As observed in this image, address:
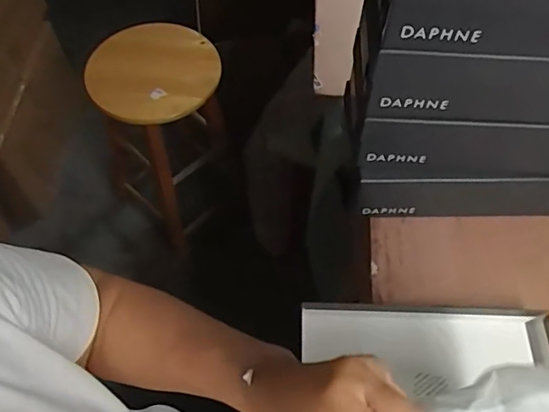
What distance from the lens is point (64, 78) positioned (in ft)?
4.546

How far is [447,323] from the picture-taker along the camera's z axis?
2.109ft

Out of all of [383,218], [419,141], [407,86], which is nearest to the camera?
[407,86]

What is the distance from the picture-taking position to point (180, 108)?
3.376 ft

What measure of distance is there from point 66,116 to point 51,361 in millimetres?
1248

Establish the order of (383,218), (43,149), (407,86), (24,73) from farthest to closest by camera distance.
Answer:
(43,149) → (24,73) → (383,218) → (407,86)

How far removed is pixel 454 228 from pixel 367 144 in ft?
0.699

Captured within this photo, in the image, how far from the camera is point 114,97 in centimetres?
102.5

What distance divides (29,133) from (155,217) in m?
0.419

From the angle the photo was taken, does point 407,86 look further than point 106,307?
Yes

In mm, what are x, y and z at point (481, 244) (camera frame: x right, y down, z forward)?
(293, 55, 725)

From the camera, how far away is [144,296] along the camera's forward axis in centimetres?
42.5

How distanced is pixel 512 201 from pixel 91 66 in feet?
2.758

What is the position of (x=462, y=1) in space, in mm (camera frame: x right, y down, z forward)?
(164, -179, 447)

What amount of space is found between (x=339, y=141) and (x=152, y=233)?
69.1 centimetres

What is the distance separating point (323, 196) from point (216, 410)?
47.5 centimetres

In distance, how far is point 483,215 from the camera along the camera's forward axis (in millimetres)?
736

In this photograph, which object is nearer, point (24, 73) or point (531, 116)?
point (531, 116)

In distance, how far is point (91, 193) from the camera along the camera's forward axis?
1.461 metres

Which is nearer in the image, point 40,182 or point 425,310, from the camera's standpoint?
point 425,310

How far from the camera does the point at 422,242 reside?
0.724 m

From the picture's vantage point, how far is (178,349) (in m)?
0.372

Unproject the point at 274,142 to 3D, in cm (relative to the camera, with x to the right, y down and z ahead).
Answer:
(0.1, -15.2, 122.9)
